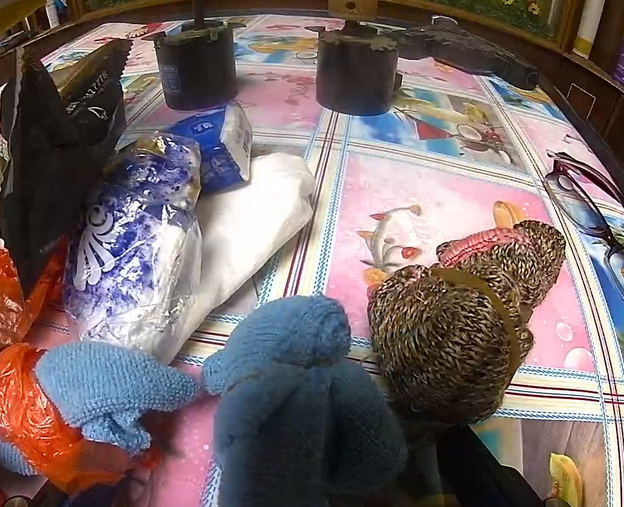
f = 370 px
<question>Of the two, the point at x=139, y=276 and the point at x=261, y=358, which is closest to the camera?</question>
<answer>The point at x=261, y=358.</answer>
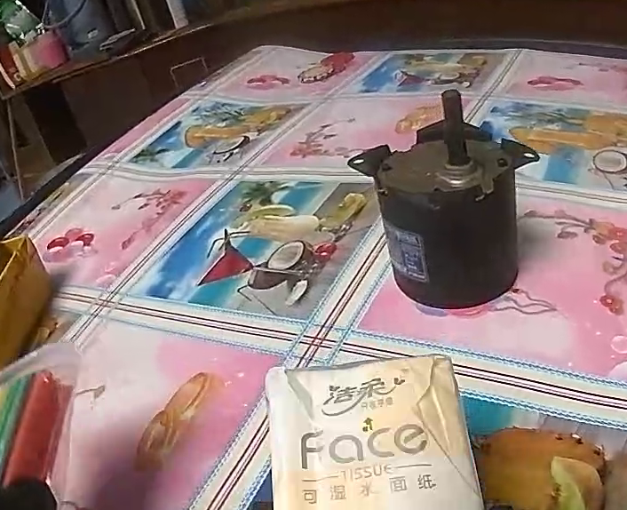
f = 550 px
<question>Of the two, the point at x=372, y=206 and the point at x=362, y=59, which is closest to the camera?</question>
<answer>The point at x=372, y=206.</answer>
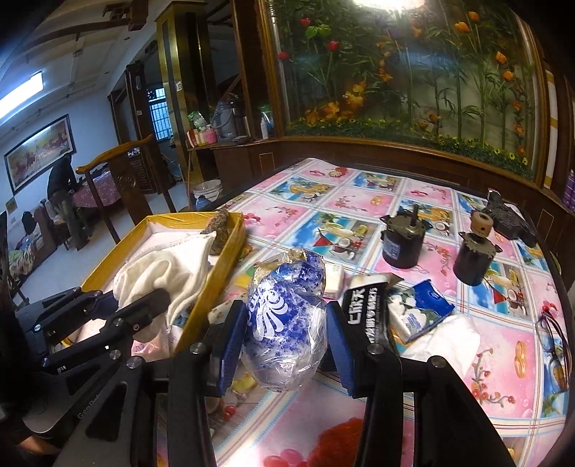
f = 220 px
<question>Of the two, the point at x=159, y=211 and the point at x=175, y=368, which is closest to the camera?</question>
<answer>The point at x=175, y=368.</answer>
